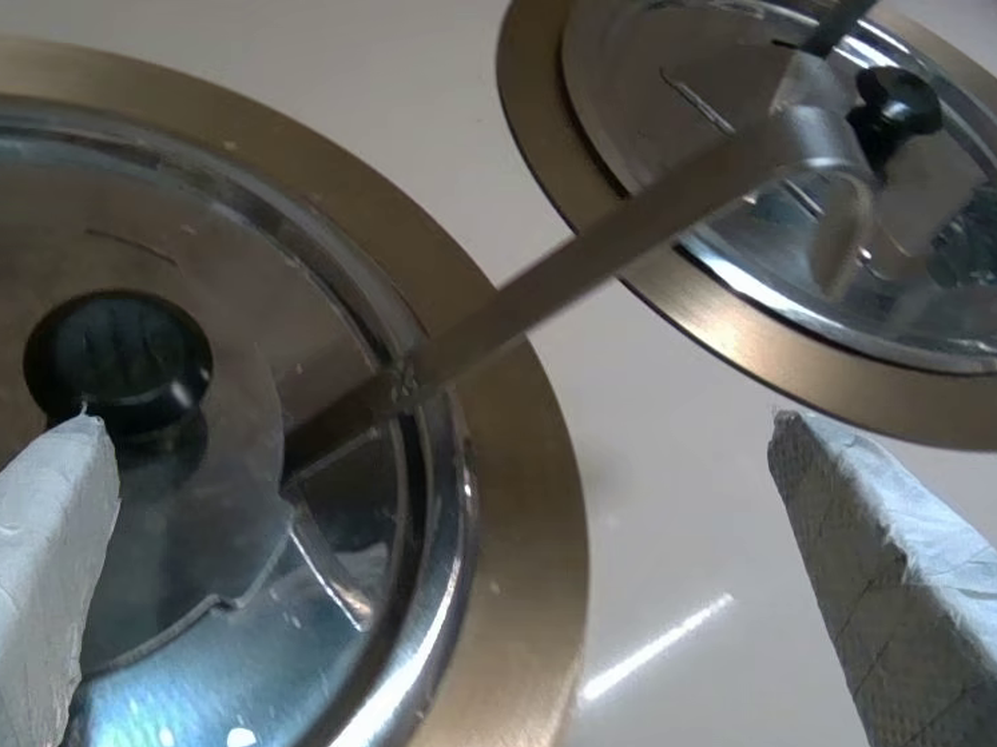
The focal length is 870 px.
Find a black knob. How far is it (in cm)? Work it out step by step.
Location: (118, 349)
Edge pixels: (28, 337), (205, 390)
Size in the image = sqrt((205 - 28)^2 + (390 - 337)^2) = 185 px
Real size: about 4.4 cm
Depth = focal length * real size / size in the image = 870 * 4.4 / 185 = 20.7 cm
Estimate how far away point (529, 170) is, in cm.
33.4
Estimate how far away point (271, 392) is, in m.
0.242
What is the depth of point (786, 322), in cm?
31.7
